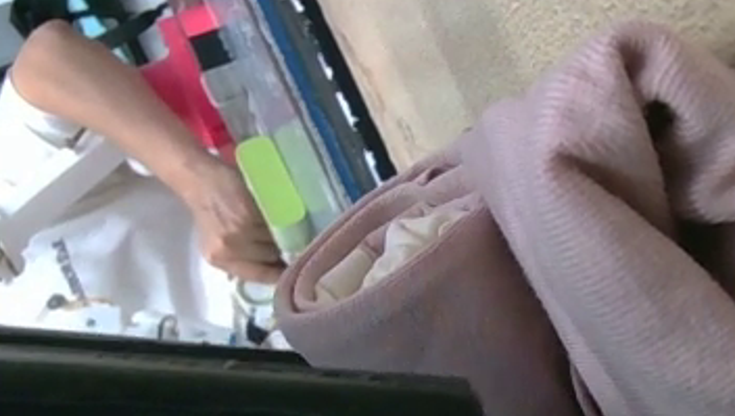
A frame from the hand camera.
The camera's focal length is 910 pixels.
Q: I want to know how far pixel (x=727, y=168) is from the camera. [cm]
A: Roughly 6 centimetres from the viewpoint.
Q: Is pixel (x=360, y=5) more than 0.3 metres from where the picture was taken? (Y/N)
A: N.
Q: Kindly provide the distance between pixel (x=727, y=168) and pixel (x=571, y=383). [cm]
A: Roughly 6 centimetres.
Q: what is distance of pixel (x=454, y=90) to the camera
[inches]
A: Estimated at 6 inches.
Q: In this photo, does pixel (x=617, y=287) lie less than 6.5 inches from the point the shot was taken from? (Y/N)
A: Y.
